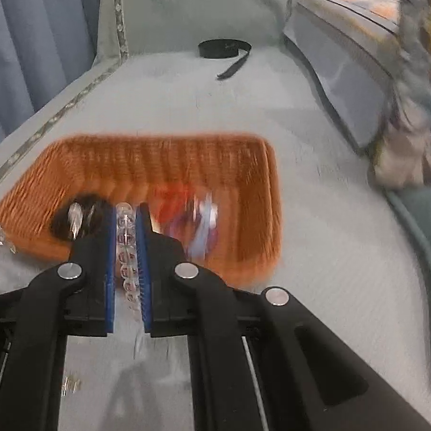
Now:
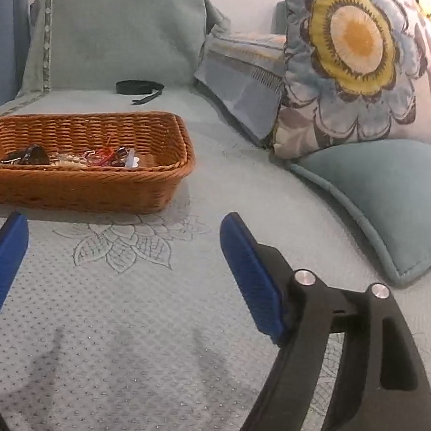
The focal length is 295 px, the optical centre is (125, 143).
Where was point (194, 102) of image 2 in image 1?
[285, 69]
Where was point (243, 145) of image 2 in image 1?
[340, 149]
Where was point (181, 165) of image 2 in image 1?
[262, 261]
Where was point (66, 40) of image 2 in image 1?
out of view
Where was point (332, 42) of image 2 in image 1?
out of view
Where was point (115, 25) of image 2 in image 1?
out of view
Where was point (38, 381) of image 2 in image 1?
out of view
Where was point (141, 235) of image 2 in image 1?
hidden
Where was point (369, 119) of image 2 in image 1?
out of view
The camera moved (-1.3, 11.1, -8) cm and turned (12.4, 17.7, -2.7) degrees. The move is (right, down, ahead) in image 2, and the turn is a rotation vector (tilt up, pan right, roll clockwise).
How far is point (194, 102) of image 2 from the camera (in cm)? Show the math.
Match in image 1: (285, 69)
Lens distortion: too large to triangulate
Estimated depth ≈ 88.9 cm
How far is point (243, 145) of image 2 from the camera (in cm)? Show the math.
Match in image 1: (340, 149)
Lens distortion: too large to triangulate
Estimated depth ≈ 51.6 cm
